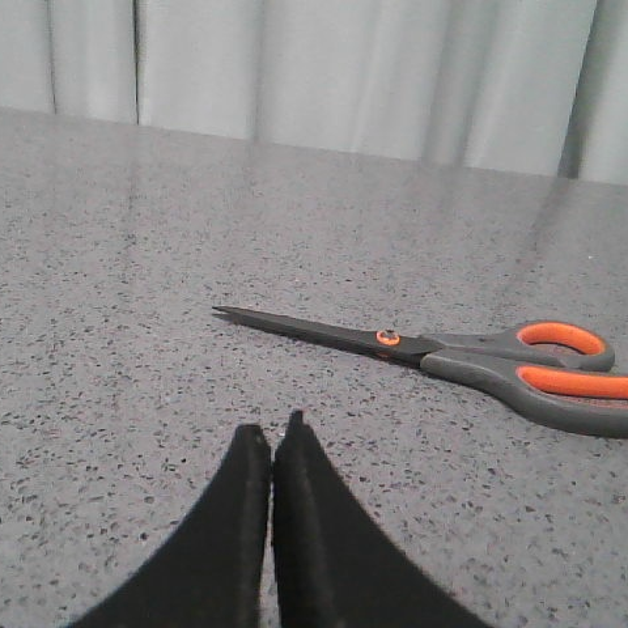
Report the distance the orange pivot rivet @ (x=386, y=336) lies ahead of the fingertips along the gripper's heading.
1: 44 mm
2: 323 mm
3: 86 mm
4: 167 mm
4
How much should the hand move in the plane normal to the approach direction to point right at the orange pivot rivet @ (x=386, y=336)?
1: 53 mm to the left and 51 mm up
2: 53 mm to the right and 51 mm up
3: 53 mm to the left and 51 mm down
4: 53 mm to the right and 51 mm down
4
